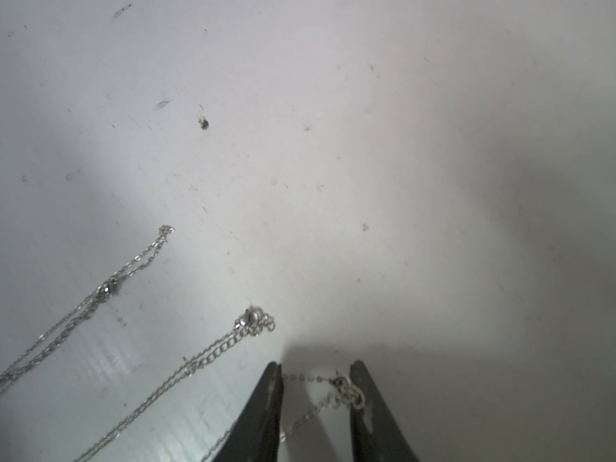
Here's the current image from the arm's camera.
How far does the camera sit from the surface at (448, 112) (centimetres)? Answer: 12.0 centimetres
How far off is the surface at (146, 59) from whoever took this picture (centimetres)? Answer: 13.6 centimetres
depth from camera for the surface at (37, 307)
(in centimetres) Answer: 11.1 centimetres
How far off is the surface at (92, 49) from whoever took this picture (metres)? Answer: 0.139 metres
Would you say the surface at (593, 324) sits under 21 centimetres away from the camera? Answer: Yes
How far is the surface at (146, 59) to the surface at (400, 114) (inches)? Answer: 5.2 inches
